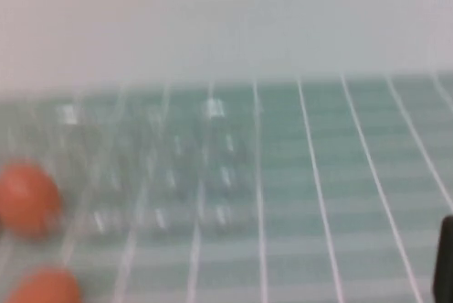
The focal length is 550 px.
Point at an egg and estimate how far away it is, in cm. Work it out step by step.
Location: (27, 198)
Opposite edges: (27, 162), (27, 237)
Span in pixels = 237 - 162 = 75 px
True span: about 5.1 cm
Distance from the camera = focal length * true span / span in pixels = 550 * 5.1 / 75 = 37.4 cm
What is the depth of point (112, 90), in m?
0.538
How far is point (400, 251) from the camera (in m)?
0.360
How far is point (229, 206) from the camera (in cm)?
39.5
